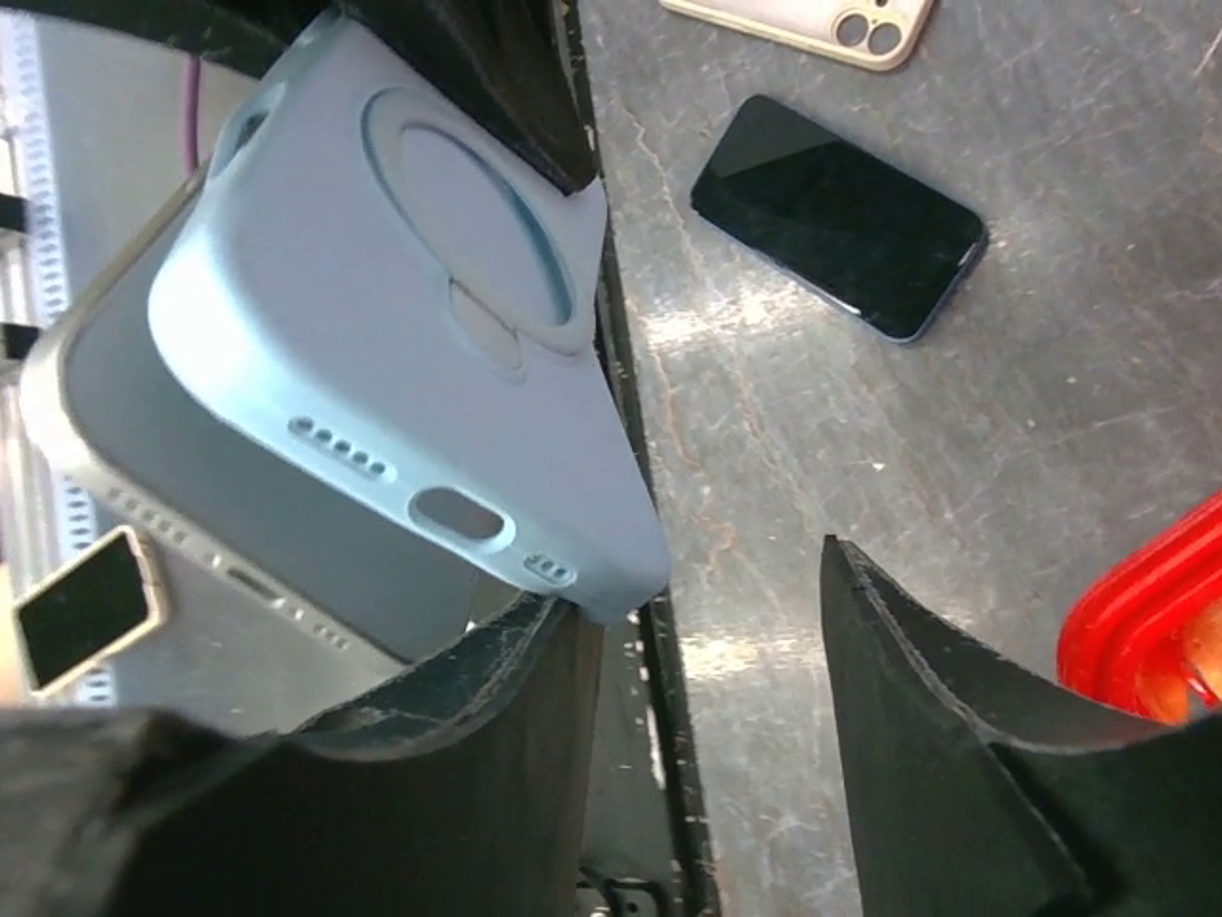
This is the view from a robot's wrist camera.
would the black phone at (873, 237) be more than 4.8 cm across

yes

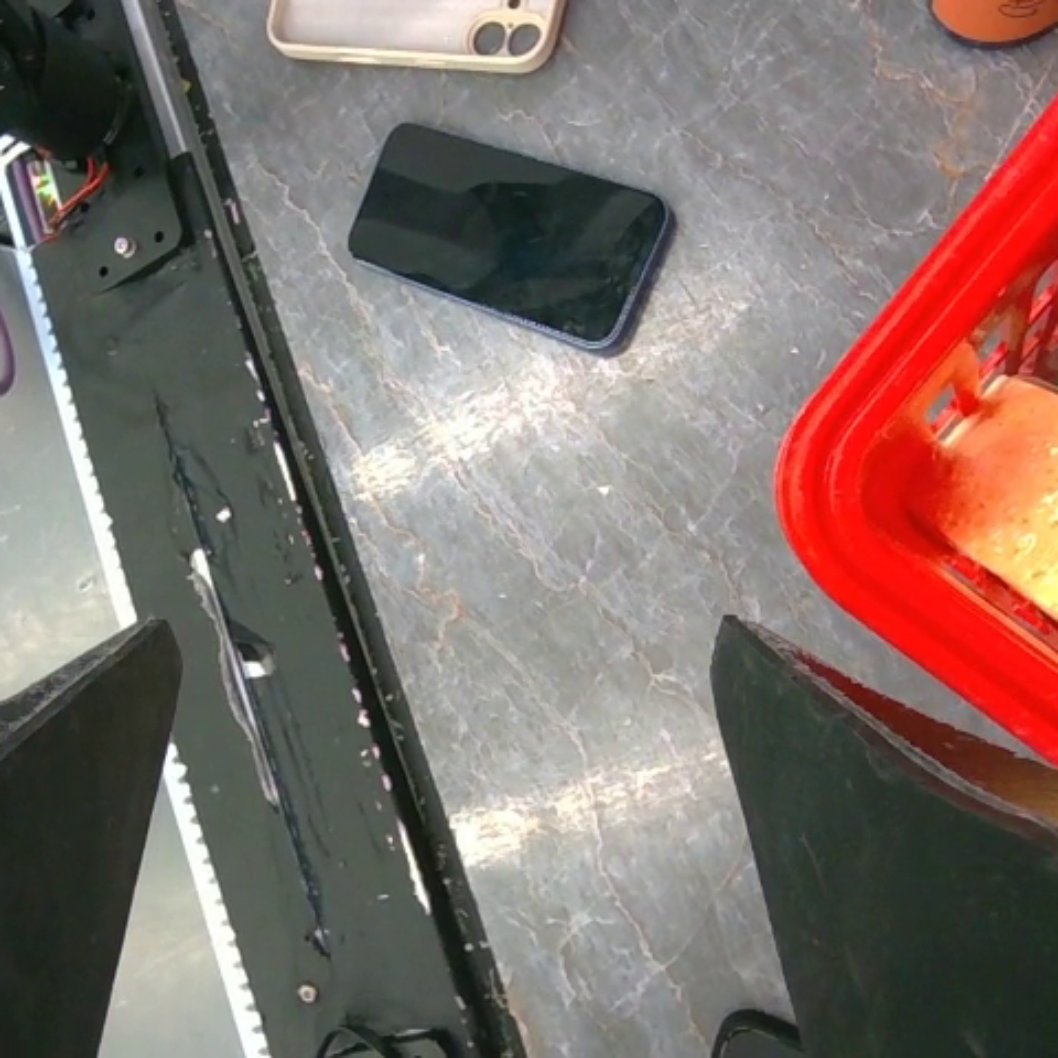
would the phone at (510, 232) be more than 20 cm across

no

